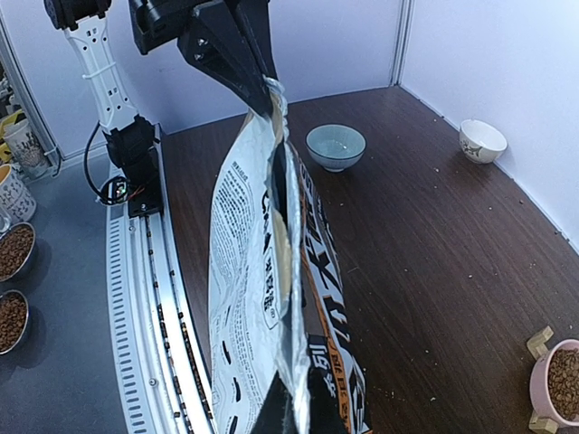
Q: With 0.054 metres more along my pointing direction, would I still be short of the pink bowl near (544, 365)? Reply YES or NO.
A: YES.
Q: I need to line up with the pink bowl near (544, 365). How far sideways (m)? Round it. Number only. Positive means right.
A: 0.33
Q: Looking at this wrist-camera photo, should the end effector go up or down to be pointed right at the pink bowl near (544, 365)?
A: down
